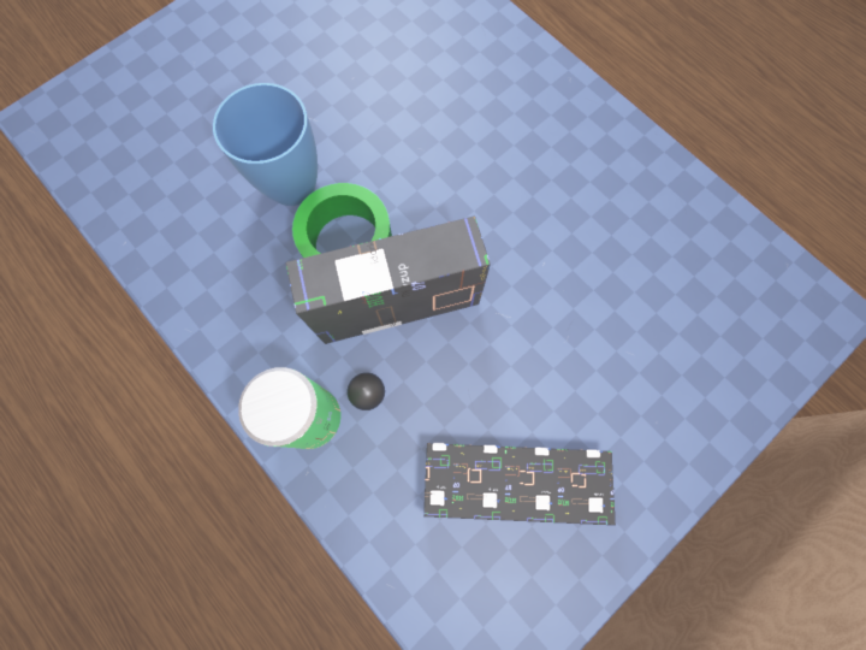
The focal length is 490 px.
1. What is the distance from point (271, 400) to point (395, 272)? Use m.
0.153
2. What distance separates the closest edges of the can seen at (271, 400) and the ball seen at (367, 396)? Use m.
0.013
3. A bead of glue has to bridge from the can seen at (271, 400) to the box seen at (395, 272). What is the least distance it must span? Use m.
0.048
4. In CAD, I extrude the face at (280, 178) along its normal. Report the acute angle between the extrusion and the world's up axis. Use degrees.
86
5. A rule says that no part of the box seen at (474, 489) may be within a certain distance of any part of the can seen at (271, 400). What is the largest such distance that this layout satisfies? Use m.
0.095
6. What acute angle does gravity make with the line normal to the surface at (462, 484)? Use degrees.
0
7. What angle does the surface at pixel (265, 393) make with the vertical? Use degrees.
90
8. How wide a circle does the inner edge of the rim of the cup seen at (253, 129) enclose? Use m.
0.089
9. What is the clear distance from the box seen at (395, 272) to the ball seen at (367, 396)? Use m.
0.047
